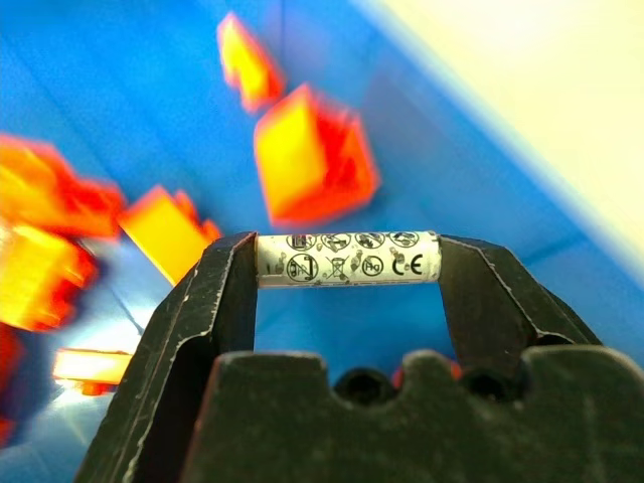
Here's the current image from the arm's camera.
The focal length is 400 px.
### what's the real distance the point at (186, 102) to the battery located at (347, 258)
0.111m

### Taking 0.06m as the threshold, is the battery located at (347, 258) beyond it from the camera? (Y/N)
Y

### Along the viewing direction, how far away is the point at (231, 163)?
0.163m

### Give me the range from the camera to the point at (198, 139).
0.164m

